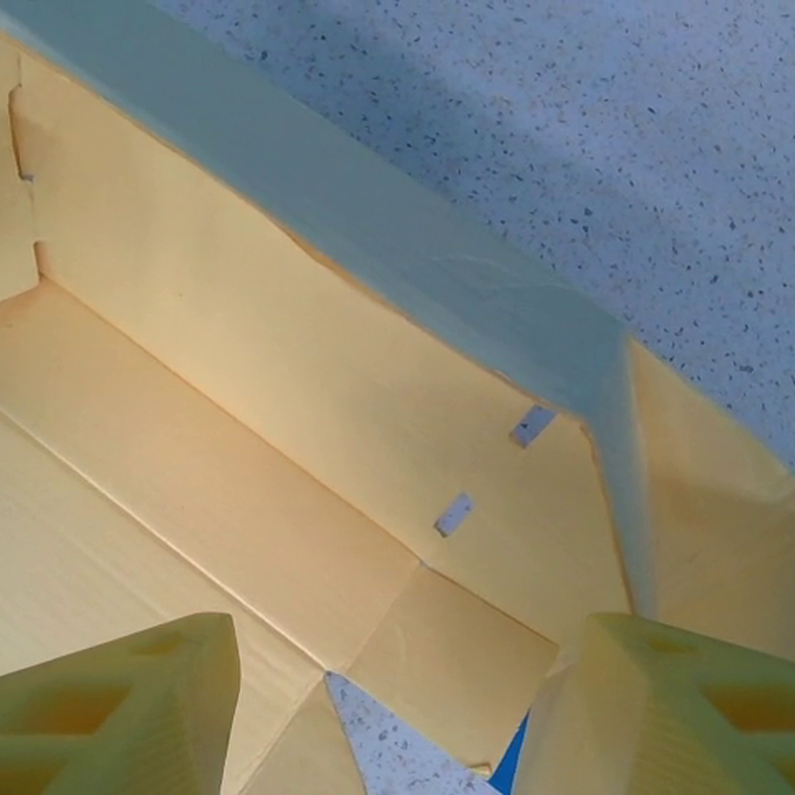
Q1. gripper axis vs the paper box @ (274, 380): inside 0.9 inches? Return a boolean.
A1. false

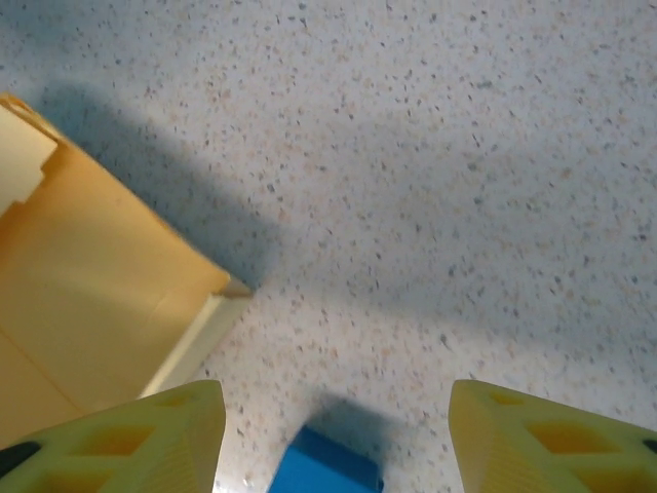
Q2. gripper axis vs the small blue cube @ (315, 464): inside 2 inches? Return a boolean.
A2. false

